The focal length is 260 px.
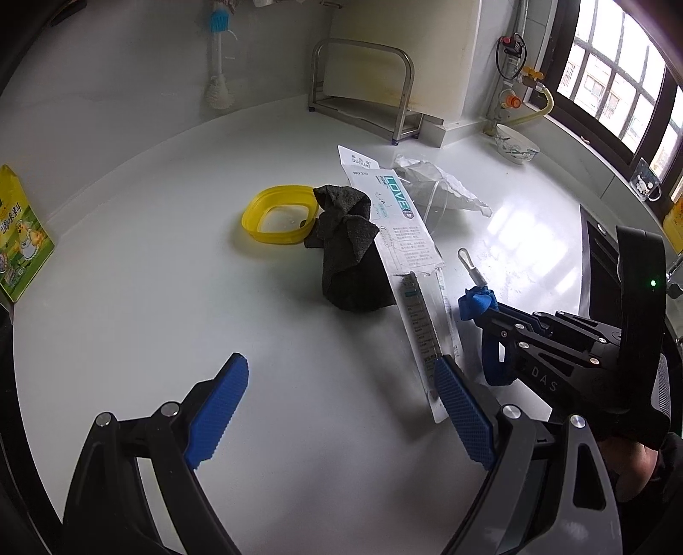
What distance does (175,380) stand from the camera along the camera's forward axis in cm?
15.6

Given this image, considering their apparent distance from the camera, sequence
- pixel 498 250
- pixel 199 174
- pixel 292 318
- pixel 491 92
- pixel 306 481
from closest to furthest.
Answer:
pixel 306 481 → pixel 292 318 → pixel 498 250 → pixel 199 174 → pixel 491 92

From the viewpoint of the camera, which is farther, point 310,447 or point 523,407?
point 523,407

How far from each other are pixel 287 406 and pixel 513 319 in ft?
0.544

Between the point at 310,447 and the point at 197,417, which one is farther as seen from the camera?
the point at 310,447

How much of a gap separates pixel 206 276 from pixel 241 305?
0.047 meters

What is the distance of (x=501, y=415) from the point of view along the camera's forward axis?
6.6cm

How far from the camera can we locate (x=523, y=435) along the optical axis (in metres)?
0.055

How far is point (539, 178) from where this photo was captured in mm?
445

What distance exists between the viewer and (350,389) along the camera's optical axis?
0.170m

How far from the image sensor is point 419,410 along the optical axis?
0.541 ft

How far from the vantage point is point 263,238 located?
22.9cm

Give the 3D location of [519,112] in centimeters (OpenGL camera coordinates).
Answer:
(45.1, 43.8, -43.6)

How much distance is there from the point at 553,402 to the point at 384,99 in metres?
0.448

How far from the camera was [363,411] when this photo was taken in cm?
16.2

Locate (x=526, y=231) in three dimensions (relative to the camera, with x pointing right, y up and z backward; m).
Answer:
(0.268, 0.079, -0.304)

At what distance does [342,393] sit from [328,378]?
0.015 meters
